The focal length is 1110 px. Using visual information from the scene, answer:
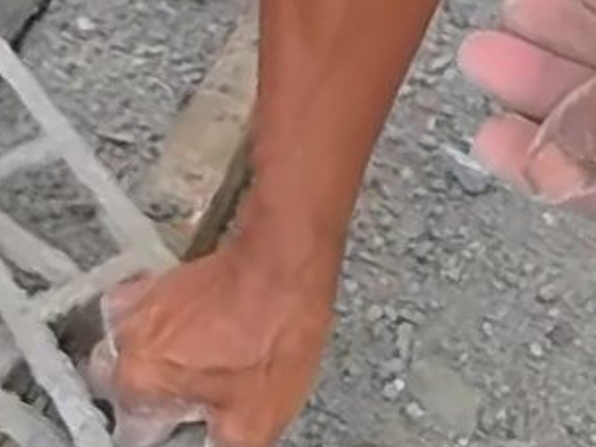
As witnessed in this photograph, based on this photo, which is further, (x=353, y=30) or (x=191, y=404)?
(x=191, y=404)

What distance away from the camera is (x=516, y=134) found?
309 millimetres

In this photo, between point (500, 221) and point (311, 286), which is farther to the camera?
point (500, 221)

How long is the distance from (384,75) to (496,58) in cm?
8.2

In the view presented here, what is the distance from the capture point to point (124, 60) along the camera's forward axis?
77.4cm

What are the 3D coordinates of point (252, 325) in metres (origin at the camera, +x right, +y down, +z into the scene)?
(-0.018, 0.040, 0.436)

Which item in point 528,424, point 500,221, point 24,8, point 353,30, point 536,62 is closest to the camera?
point 536,62

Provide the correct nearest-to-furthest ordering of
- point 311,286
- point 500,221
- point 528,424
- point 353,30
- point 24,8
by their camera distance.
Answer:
point 353,30
point 311,286
point 528,424
point 500,221
point 24,8

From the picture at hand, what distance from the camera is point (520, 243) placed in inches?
26.74

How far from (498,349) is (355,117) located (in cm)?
27.6

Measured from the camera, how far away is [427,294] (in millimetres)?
659

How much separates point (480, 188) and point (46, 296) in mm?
286

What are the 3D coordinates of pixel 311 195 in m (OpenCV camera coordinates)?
(0.005, -0.010, 0.412)

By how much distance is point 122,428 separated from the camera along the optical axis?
47.8cm

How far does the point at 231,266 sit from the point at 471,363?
0.758 ft

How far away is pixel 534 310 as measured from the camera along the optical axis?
0.651 m

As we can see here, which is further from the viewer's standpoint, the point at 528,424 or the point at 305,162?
the point at 528,424

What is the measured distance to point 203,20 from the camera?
790 millimetres

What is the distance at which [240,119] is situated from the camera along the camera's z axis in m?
0.682

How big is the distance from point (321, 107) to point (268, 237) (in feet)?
0.202

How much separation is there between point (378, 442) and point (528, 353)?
104mm

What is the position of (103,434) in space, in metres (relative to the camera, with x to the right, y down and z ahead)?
(-0.086, 0.093, 0.489)

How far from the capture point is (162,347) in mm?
450
